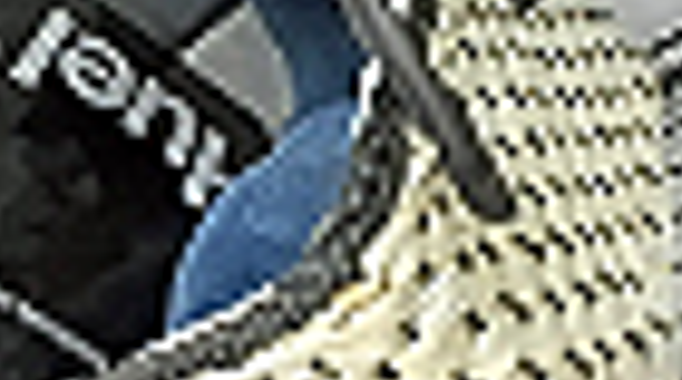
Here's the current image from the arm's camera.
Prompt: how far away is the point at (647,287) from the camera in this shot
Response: 376 millimeters

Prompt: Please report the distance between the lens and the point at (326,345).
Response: 270 millimeters

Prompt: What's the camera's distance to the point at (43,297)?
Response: 457 millimeters

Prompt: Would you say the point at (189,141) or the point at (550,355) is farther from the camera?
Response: The point at (189,141)

